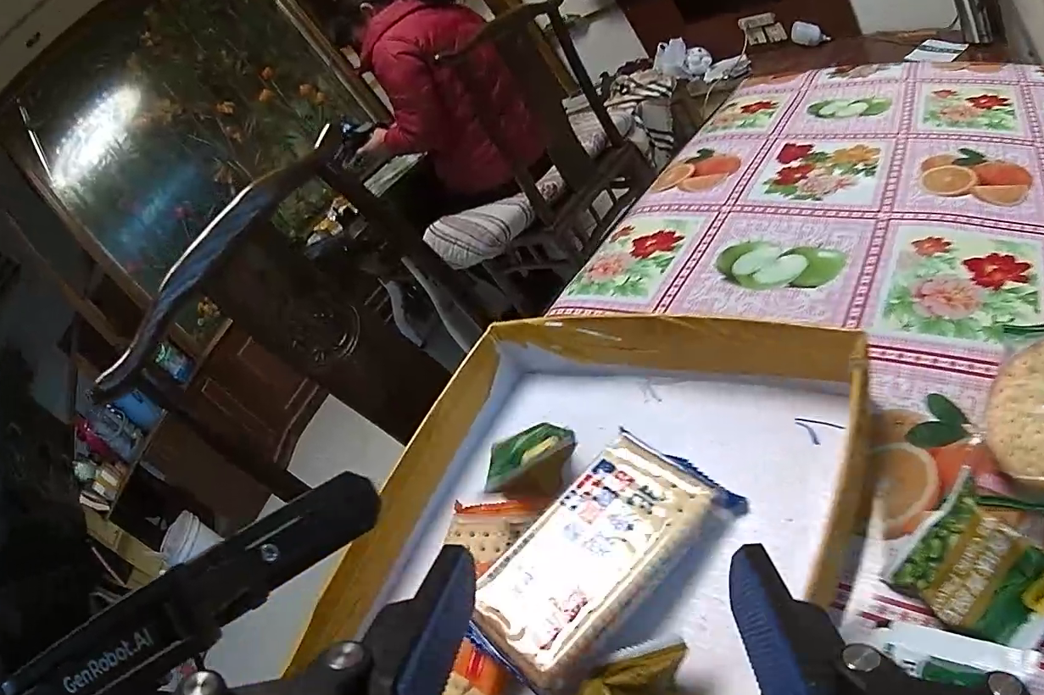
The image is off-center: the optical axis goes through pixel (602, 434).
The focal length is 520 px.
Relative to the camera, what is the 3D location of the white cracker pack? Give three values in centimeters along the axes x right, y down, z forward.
(-0.2, 4.8, 19.9)
